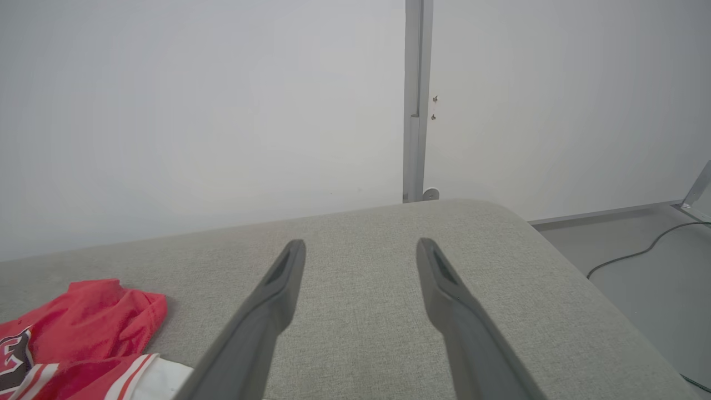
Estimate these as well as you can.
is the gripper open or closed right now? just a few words open, with nothing held
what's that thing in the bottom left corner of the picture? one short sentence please it's a crumpled piece of red fabric with white trim, probably a jersey or shirt.
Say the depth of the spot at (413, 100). 545 mm
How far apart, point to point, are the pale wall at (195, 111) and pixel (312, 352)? 446 mm
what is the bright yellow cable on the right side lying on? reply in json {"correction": "the cable on the right is dark, not bright yellow", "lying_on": "grey floor"}
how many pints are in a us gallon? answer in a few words eight pints
